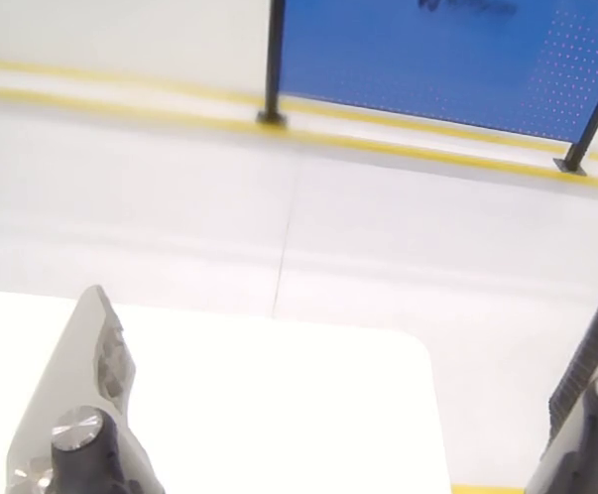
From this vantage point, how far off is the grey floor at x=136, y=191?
1.68 meters
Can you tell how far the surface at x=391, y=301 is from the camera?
1.39 meters
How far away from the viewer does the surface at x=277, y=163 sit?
1.88 meters
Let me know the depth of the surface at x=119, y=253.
1.47 meters
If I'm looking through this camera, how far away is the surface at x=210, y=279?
1.41 meters
